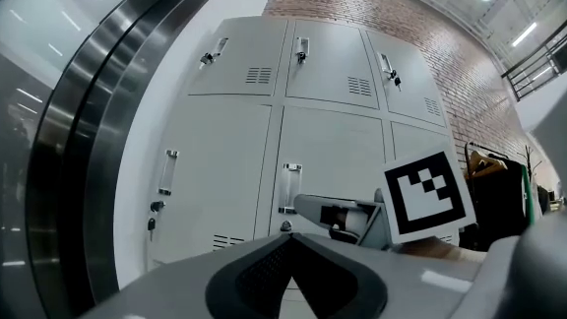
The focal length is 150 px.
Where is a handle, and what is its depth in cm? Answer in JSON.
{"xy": [291, 171], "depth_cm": 32.0}
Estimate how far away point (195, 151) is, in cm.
32.5
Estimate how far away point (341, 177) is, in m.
0.318
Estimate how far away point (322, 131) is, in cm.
34.2
